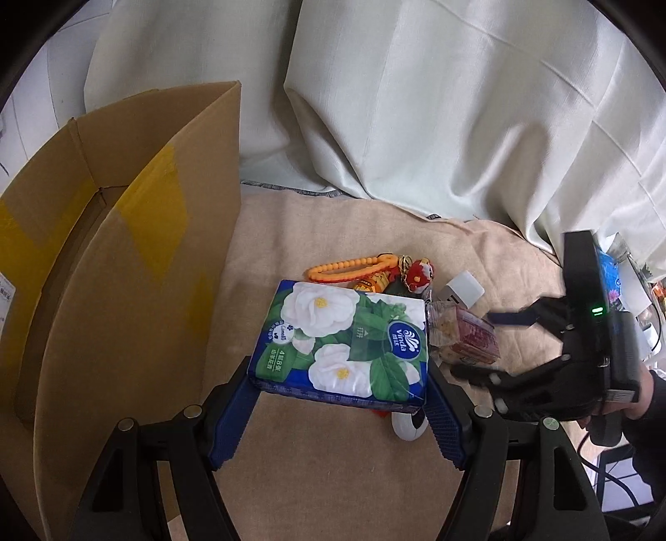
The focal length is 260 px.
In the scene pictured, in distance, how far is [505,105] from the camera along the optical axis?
21.4 centimetres

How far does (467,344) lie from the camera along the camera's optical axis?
197mm

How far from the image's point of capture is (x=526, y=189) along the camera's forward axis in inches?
11.75

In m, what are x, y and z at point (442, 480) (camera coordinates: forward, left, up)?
(0.177, -0.102, -0.182)

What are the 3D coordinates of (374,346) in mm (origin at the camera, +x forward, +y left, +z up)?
(108, -17, -25)

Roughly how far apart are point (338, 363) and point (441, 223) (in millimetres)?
323

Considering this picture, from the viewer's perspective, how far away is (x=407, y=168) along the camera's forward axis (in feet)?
1.06

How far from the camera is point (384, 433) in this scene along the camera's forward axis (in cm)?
19.8

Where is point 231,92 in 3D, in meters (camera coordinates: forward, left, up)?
(0.157, 0.087, 0.165)

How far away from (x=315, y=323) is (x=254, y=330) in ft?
0.43

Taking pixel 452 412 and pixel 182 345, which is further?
pixel 182 345

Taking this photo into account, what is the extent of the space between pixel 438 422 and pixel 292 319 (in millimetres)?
76

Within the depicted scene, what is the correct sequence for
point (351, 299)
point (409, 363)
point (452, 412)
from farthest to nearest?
point (351, 299), point (409, 363), point (452, 412)

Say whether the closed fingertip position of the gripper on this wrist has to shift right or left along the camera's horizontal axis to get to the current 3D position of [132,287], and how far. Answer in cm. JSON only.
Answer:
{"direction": "left", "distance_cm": 9.1}

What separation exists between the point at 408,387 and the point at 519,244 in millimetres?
425

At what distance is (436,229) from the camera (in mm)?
344

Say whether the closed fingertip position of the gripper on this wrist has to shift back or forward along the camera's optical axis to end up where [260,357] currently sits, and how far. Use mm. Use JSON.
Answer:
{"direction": "back", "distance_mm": 29}

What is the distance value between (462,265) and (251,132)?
13.16 inches

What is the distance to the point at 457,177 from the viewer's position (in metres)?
0.33

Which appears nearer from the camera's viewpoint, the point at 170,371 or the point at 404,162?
the point at 170,371

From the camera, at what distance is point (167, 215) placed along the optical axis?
0.12m

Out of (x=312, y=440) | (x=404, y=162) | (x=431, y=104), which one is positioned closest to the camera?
(x=312, y=440)

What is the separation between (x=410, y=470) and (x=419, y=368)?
0.16 metres

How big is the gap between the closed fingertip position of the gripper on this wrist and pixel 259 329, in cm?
11.9

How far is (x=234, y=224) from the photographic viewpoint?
0.28 m

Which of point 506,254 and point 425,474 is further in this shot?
point 506,254

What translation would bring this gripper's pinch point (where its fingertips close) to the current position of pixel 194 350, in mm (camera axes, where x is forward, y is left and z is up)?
(46, 110, -14)
